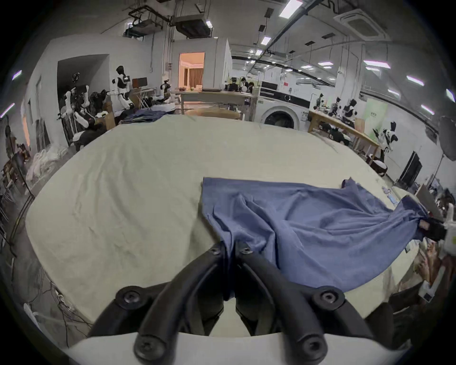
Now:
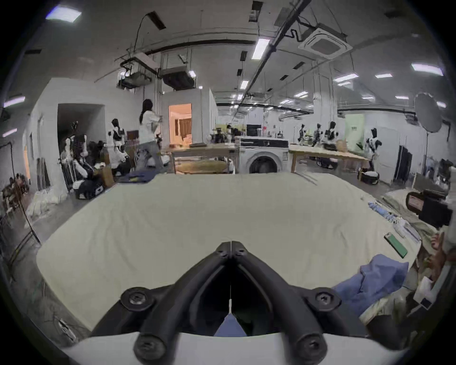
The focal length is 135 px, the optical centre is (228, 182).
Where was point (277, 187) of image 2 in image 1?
[297, 142]
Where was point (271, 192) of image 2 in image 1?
[292, 145]
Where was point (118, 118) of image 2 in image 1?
[123, 65]
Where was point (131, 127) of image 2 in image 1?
[137, 75]
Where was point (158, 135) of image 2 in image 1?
[166, 82]
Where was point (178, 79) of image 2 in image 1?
[193, 27]
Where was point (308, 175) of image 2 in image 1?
[327, 140]
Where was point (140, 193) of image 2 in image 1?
[144, 131]
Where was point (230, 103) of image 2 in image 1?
[246, 58]
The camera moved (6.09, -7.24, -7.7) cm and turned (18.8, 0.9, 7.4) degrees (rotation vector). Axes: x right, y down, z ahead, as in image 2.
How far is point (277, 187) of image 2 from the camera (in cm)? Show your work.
In image 1: (297, 142)
Lens distortion: too large to triangulate
Depth by eye: about 84.4 cm
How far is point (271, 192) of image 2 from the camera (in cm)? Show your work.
In image 1: (292, 145)
Lens distortion: too large to triangulate
Depth by eye: about 77.2 cm
